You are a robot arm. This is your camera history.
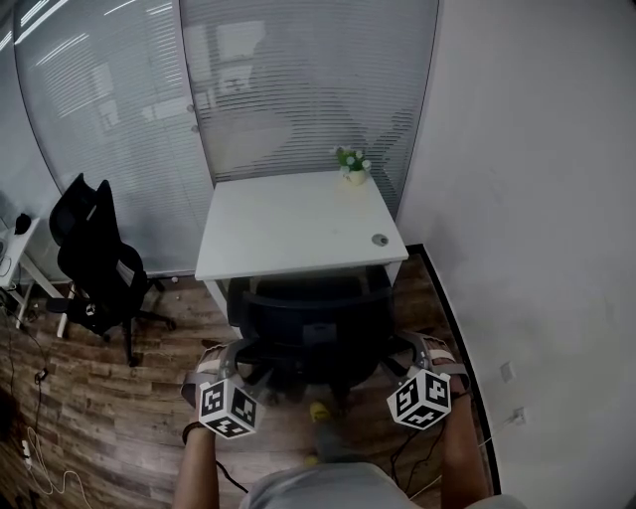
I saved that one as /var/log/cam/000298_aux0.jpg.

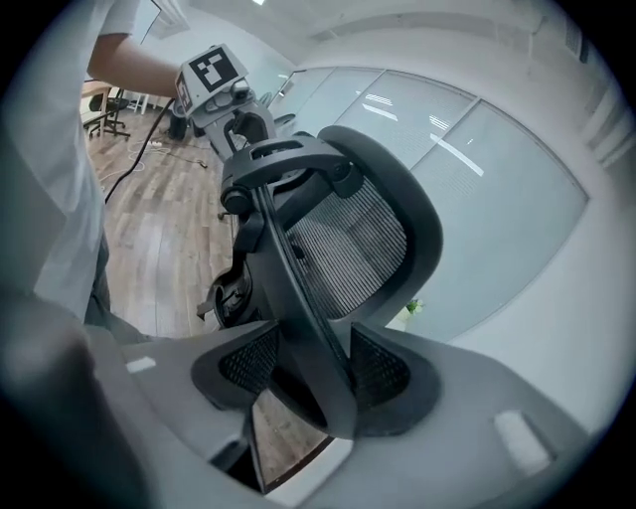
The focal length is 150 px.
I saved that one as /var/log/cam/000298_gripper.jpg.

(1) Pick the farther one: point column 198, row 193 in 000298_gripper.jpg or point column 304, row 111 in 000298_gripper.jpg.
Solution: point column 304, row 111 in 000298_gripper.jpg
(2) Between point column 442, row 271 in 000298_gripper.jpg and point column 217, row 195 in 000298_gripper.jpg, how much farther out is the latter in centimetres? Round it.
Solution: 80 cm
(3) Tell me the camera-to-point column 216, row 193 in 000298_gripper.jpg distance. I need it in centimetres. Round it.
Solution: 155 cm
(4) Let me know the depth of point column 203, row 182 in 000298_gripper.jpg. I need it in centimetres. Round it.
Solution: 150 cm
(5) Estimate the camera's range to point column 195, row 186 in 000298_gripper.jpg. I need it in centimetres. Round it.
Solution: 137 cm
